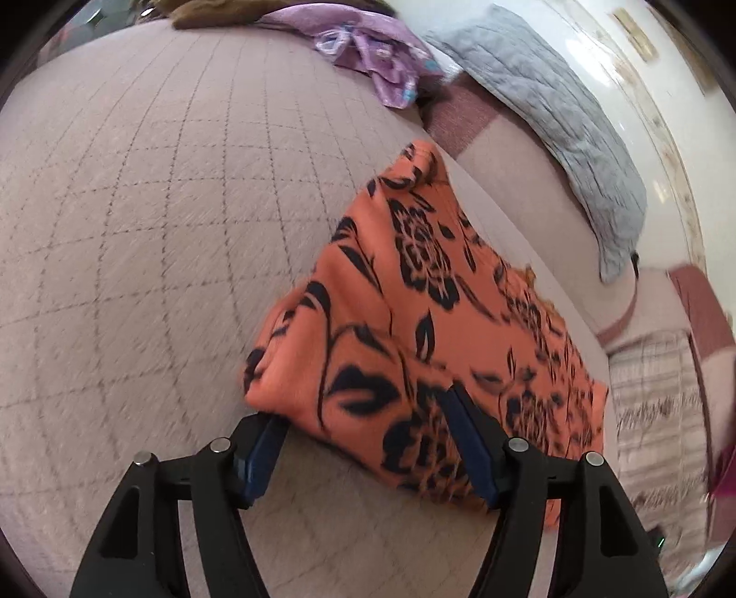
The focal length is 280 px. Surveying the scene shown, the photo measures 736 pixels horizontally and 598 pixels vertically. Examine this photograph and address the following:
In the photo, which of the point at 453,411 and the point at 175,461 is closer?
the point at 175,461

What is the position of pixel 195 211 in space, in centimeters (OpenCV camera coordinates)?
(-8.5, -5.1, 11.5)

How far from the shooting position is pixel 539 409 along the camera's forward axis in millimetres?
172

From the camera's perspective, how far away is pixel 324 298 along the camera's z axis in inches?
3.97

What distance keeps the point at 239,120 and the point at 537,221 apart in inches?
19.90

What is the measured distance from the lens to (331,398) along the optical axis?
8.7 cm

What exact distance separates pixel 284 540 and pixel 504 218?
472 millimetres

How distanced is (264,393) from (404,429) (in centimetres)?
5.3

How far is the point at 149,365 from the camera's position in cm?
8.2

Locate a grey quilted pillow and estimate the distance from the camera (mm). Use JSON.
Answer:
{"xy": [566, 120], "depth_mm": 272}

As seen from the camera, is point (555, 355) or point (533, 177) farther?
point (533, 177)

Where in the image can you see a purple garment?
(368,51)

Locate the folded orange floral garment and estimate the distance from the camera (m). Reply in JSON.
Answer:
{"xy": [428, 322], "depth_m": 0.143}

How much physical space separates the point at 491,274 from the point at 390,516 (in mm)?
200

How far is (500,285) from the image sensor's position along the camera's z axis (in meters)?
0.229

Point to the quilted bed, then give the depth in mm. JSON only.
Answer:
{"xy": [138, 230], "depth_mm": 93}

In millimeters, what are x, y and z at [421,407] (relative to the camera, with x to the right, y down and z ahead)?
(23, 39, 112)

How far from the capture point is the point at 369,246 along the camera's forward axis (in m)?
0.135

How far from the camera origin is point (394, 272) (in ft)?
0.450

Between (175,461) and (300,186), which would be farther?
(300,186)

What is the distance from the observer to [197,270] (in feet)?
0.351
